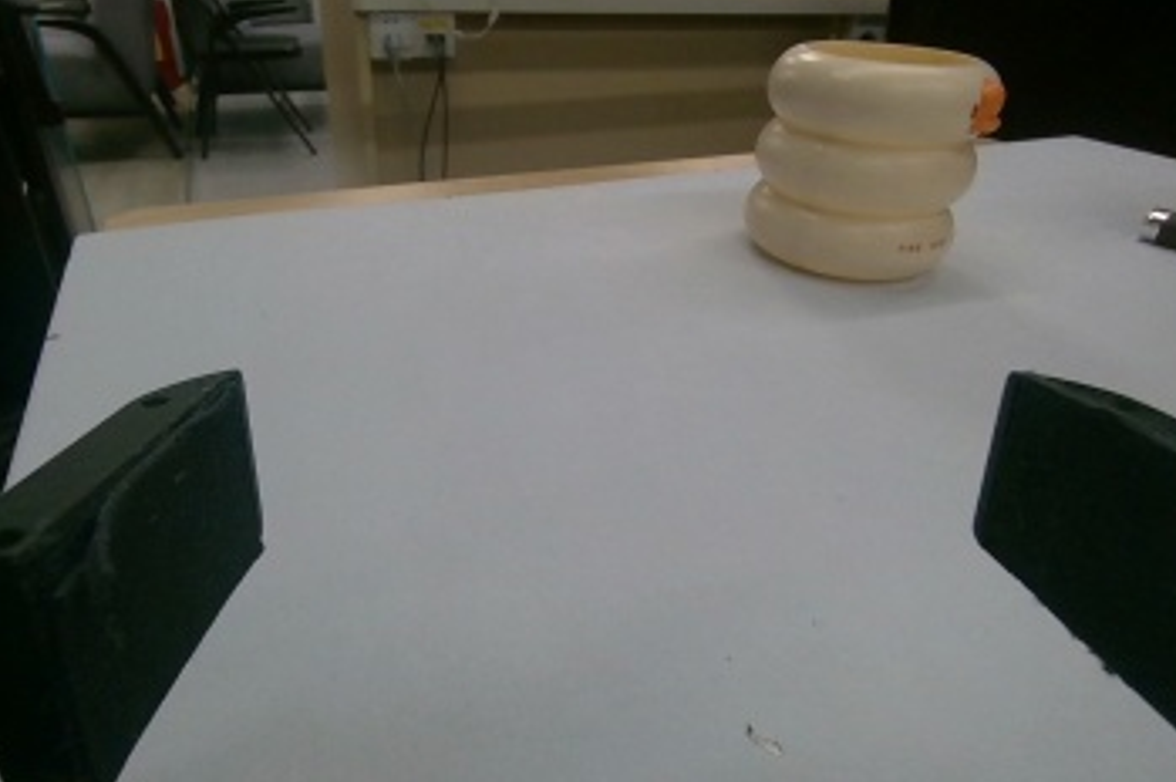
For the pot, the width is 9.8 centimeters.
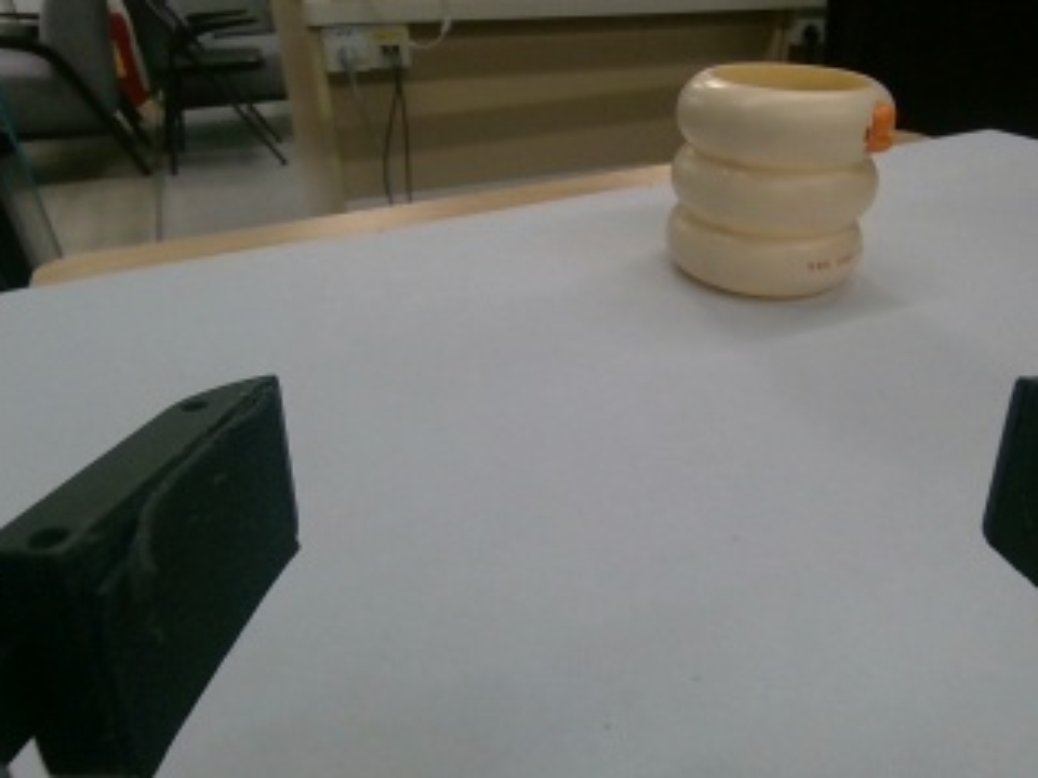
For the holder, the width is 9.8 centimeters.
